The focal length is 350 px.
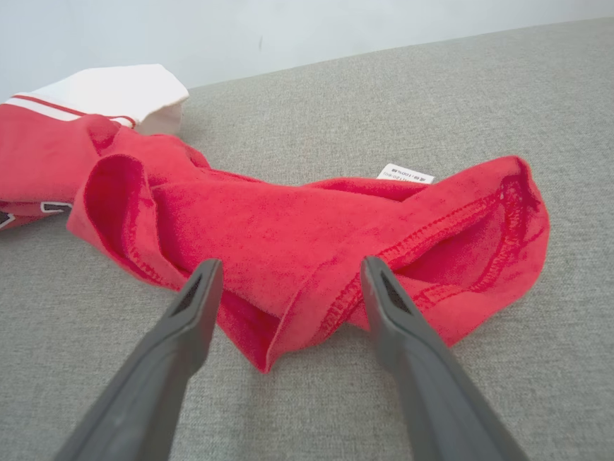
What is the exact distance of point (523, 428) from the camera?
4.18 inches

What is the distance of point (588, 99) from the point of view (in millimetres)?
220

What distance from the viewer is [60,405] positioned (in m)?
0.142

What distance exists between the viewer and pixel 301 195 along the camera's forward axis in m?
0.150

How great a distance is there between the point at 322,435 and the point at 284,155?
0.168 metres

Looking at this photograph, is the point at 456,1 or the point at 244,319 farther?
the point at 456,1

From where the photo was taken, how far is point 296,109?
0.279 metres

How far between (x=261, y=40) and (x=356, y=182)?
19.15 inches

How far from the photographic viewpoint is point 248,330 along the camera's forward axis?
14.1cm

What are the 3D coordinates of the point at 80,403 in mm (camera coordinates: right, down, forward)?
(-99, 75, 140)

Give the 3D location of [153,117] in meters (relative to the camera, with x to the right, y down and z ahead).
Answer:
(-0.109, -0.081, 0.249)

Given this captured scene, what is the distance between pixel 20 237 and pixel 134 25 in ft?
1.540

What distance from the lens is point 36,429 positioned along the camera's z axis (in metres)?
0.137

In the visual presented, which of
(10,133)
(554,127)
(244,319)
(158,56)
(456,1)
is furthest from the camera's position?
(158,56)

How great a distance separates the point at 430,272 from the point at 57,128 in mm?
235

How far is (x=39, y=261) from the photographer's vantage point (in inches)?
7.96

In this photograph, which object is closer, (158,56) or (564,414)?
(564,414)

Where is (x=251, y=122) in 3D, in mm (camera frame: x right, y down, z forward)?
(-43, -85, 278)

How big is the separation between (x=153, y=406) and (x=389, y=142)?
0.197 metres

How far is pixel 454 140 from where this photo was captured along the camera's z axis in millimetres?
209

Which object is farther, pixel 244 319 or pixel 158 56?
pixel 158 56

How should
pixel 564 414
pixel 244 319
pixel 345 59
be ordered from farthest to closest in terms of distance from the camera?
1. pixel 345 59
2. pixel 244 319
3. pixel 564 414

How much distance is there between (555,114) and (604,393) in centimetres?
17.2
